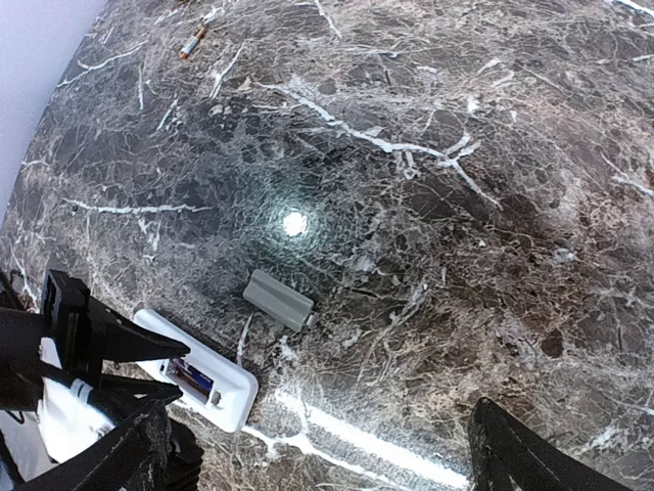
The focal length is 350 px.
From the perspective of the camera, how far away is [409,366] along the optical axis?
20.5 centimetres

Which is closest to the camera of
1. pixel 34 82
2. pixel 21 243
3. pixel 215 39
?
pixel 215 39

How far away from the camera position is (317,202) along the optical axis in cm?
24.8

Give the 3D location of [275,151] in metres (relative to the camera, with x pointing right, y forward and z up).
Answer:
(-0.033, 0.270, 0.075)

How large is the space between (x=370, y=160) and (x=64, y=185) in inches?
16.49

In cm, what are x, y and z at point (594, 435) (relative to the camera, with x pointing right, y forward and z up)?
(17.5, 15.1, -11.9)

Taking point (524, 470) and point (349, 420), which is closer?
point (524, 470)

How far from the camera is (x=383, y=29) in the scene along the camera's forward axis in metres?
0.256

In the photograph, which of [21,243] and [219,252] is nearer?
[219,252]

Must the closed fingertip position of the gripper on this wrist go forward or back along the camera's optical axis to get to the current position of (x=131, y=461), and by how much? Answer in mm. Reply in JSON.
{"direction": "back", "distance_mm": 23}

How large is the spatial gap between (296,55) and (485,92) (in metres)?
0.166

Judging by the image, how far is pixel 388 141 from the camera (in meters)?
0.237

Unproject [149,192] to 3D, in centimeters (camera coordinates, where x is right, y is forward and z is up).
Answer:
(-16.6, 31.7, 5.3)

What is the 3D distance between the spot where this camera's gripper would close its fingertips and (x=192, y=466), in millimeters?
60

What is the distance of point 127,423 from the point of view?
7.4 cm

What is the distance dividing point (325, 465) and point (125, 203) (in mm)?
310

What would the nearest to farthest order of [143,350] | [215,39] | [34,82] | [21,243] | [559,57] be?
[143,350] < [559,57] < [215,39] < [21,243] < [34,82]

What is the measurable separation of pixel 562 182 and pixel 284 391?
237mm

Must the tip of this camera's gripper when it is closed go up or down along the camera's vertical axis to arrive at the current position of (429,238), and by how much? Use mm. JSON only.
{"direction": "up", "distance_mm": 57}

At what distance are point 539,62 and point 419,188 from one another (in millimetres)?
144

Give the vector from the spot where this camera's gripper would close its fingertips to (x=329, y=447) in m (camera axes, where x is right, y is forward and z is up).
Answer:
(0.008, 0.118, -0.085)

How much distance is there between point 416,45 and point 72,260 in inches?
17.04

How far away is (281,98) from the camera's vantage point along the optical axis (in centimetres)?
27.8

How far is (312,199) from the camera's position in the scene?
0.820ft

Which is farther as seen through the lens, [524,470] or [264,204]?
[264,204]

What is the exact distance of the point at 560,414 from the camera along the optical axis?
0.163m

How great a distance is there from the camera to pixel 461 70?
22.6 cm
